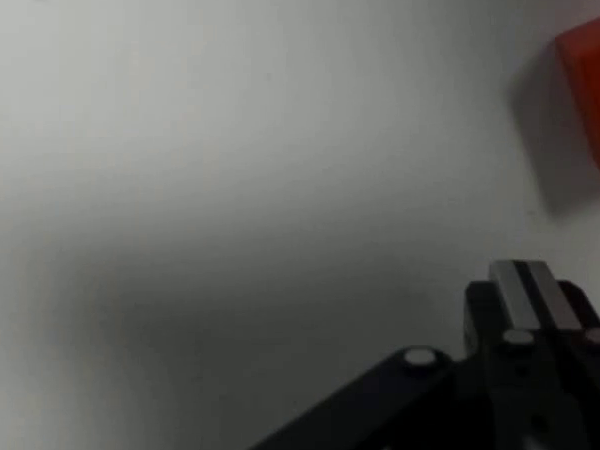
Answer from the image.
For the surface at (326, 185) and the surface at (99, 332), whose distance to the camera is larger?
Answer: surface at (99, 332)
Range to the surface at (449, 334) (centimeters)? Number only.
Answer: 26.0
The surface at (37, 102): less than 40 centimeters from camera? Write 1 for yes and 0 for no.
Answer: 1
